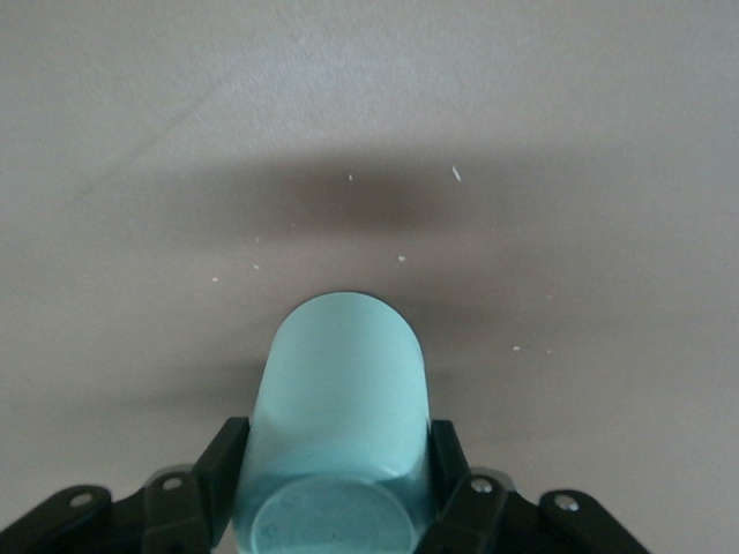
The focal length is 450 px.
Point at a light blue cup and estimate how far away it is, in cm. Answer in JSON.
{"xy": [335, 481], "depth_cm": 11.4}
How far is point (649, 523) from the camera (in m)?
0.228
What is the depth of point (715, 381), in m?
0.202
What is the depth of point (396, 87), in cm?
16.1
